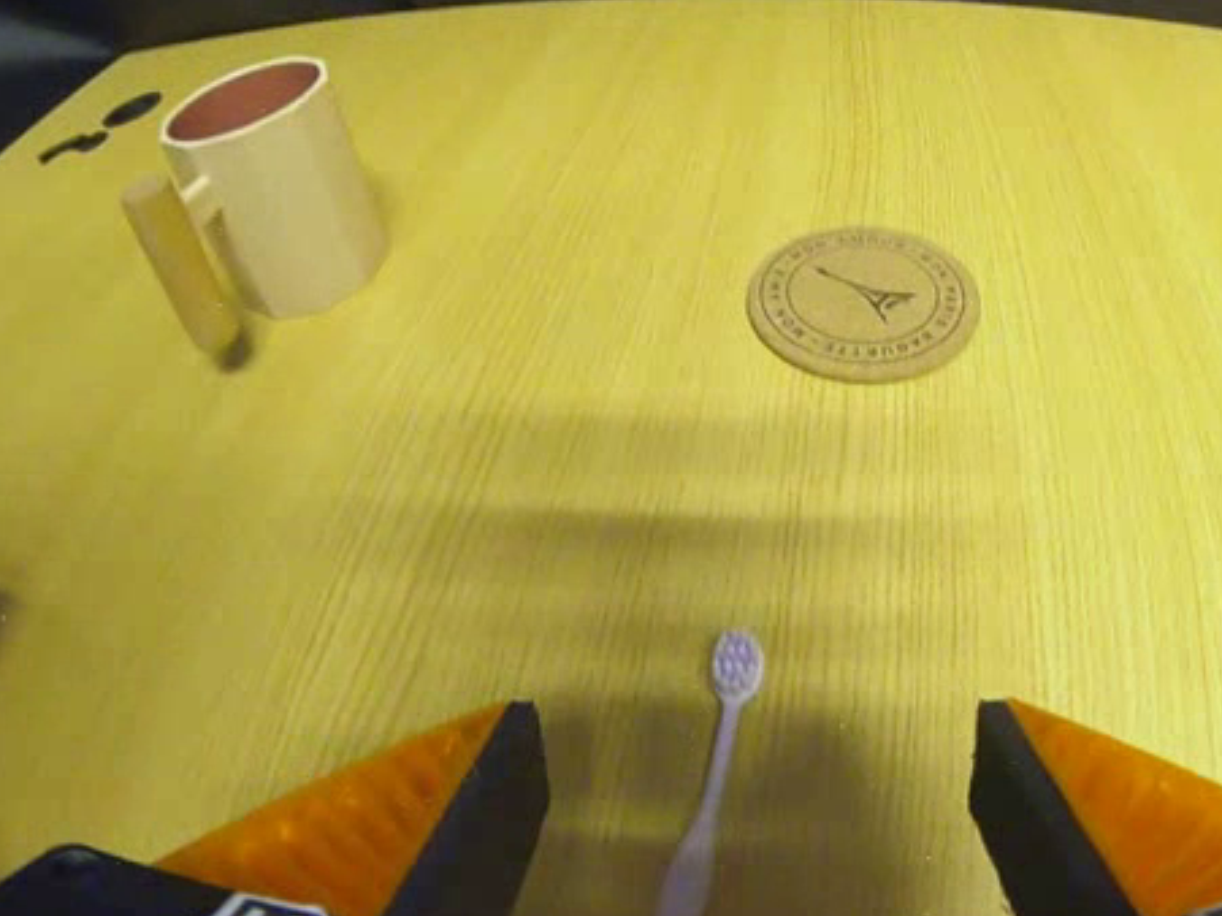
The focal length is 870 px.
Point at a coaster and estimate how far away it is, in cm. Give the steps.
Location: (862, 304)
Edges: (749, 306), (976, 306)
Span in the image = 976 - 749 = 227 px
Actual span ≈ 8.9 cm
Distance = focal length · actual span / span in the image = 870 · 8.9 / 227 = 34.1 cm
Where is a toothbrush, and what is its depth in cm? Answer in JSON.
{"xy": [673, 906], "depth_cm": 17.4}
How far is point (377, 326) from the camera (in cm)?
33.9
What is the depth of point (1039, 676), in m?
0.218
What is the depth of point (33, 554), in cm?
25.4
